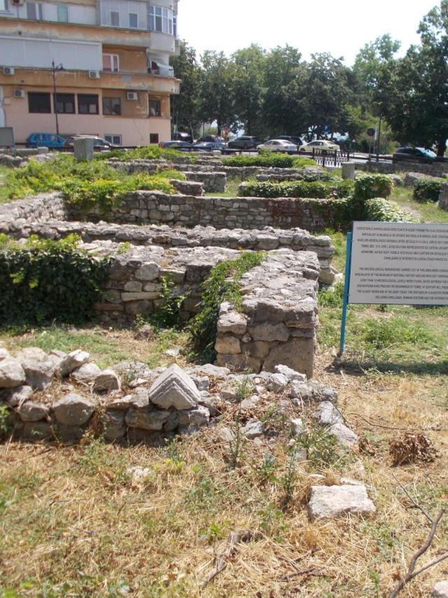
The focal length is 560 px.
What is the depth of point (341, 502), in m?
3.127
